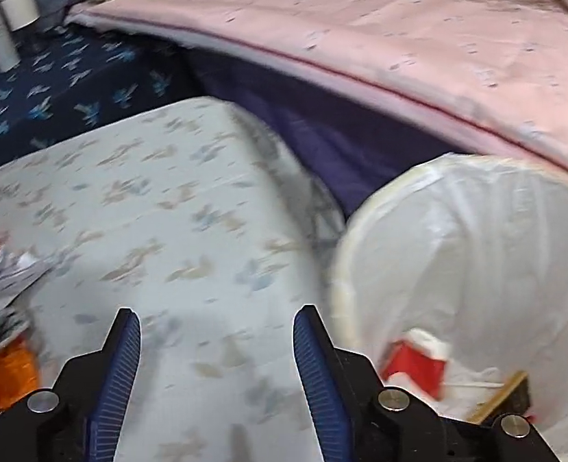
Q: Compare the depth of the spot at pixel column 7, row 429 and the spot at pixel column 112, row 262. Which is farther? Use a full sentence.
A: Ranking the spot at pixel column 7, row 429 and the spot at pixel column 112, row 262 by depth, the farther comes out as the spot at pixel column 112, row 262.
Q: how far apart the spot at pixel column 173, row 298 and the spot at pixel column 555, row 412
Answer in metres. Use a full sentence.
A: The straight-line distance between the spot at pixel column 173, row 298 and the spot at pixel column 555, row 412 is 0.356 metres.
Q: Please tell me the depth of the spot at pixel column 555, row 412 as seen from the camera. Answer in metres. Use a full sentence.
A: The z-distance from the camera to the spot at pixel column 555, row 412 is 0.310 metres.
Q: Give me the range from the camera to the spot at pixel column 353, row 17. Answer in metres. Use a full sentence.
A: From where the picture was taken, the spot at pixel column 353, row 17 is about 0.495 metres away.
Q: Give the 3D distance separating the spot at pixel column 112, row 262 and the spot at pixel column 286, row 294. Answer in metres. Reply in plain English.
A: Straight-line distance, the spot at pixel column 112, row 262 to the spot at pixel column 286, row 294: 0.138 metres.
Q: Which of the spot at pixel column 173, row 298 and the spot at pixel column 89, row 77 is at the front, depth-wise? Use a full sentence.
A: Checking the spot at pixel column 173, row 298 against the spot at pixel column 89, row 77, the one with less depth is the spot at pixel column 173, row 298.
